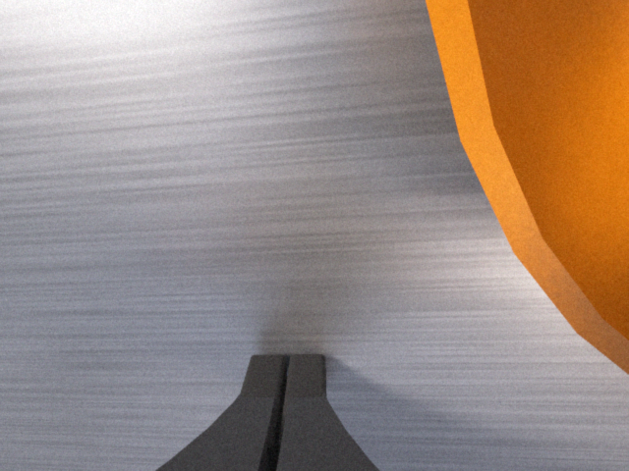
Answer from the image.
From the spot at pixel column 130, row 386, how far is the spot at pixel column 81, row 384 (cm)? About 1.7 cm
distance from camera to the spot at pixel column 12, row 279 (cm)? About 9.5 cm
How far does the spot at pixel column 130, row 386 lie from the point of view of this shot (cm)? About 10.9 cm
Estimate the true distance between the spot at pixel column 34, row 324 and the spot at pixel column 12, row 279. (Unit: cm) About 1.6 cm
